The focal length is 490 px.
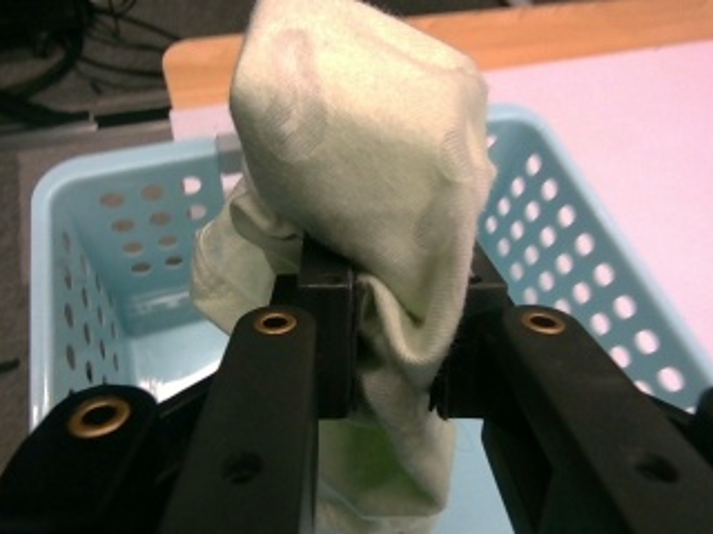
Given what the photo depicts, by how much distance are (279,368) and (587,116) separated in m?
0.373

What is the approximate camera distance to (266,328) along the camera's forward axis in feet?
0.253

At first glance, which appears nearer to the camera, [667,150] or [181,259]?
[181,259]

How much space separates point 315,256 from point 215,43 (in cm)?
35.3

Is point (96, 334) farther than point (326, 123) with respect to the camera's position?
Yes

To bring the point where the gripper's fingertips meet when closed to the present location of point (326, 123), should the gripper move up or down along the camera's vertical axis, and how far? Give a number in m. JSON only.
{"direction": "up", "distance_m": 0.026}

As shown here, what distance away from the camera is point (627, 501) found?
48 mm

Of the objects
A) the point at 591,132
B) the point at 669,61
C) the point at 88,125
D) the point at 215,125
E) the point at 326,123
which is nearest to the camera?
the point at 326,123

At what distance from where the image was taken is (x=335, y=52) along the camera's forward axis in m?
0.082

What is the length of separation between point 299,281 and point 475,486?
7.05 inches

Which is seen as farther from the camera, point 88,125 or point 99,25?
point 99,25

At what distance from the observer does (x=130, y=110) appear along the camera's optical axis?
1245 millimetres

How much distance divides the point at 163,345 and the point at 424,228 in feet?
0.639

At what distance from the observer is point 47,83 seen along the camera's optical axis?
1.234 m

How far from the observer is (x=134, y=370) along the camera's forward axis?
0.231m

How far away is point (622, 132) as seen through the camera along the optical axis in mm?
362

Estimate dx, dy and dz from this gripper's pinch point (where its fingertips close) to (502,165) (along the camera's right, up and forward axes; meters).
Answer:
(0.065, 0.052, 0.129)

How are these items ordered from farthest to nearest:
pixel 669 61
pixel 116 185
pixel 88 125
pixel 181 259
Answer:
pixel 88 125 > pixel 669 61 > pixel 181 259 > pixel 116 185

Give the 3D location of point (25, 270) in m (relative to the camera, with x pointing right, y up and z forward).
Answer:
(-0.698, -0.007, 0.998)

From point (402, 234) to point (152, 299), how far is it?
0.187 metres

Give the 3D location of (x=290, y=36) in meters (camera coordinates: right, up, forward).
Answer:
(-0.011, 0.040, 0.082)

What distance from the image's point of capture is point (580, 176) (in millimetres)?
206

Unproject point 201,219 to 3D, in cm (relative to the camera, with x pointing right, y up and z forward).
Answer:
(-6.8, 2.1, 21.2)

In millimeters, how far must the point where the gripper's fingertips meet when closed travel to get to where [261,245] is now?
30

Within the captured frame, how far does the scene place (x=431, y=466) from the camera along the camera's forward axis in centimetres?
10.2

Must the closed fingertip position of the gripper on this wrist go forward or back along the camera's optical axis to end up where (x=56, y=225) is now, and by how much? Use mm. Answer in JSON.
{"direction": "forward", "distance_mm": 55}

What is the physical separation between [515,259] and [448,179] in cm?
18.1
